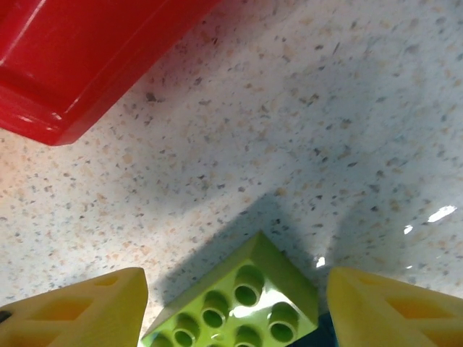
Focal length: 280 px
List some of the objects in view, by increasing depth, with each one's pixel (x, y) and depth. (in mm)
1. red plastic object: [64, 63]; 66 mm
2. green toy brick: [256, 297]; 89 mm

